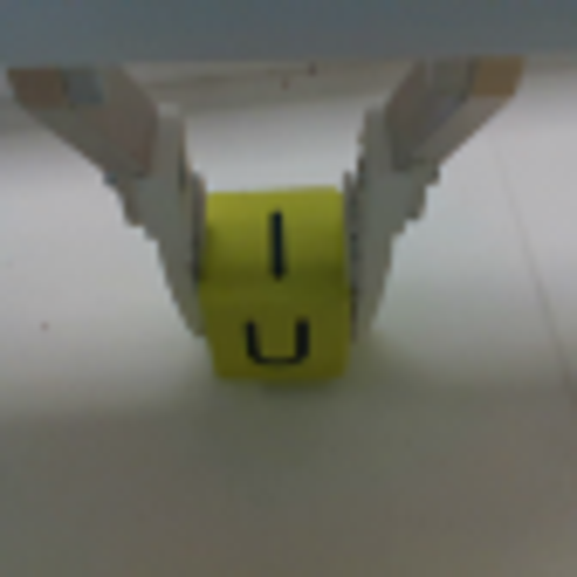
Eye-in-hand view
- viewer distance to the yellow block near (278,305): 17cm
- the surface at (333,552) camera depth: 17cm
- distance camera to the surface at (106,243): 22cm
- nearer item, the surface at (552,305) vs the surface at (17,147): The surface at (552,305)
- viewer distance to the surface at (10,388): 20cm
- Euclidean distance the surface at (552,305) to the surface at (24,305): 15cm
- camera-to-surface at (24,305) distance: 21cm
